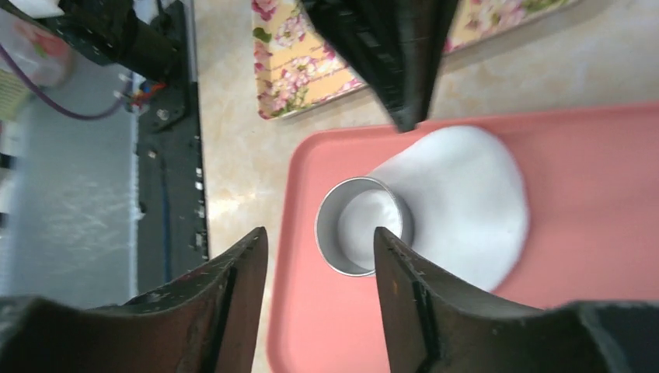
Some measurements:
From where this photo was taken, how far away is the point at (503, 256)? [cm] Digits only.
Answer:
21
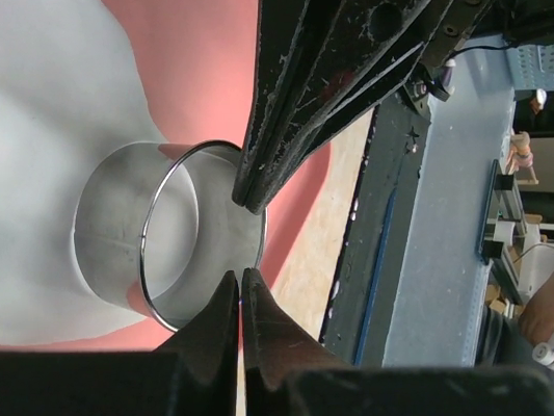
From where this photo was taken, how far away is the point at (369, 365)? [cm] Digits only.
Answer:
39
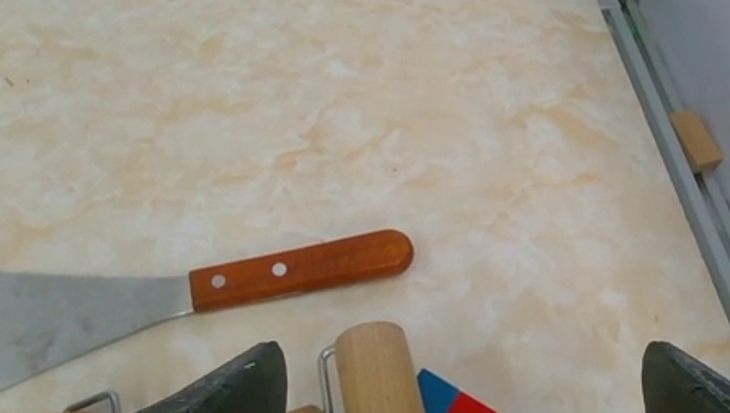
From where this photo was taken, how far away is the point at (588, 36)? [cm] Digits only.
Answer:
51
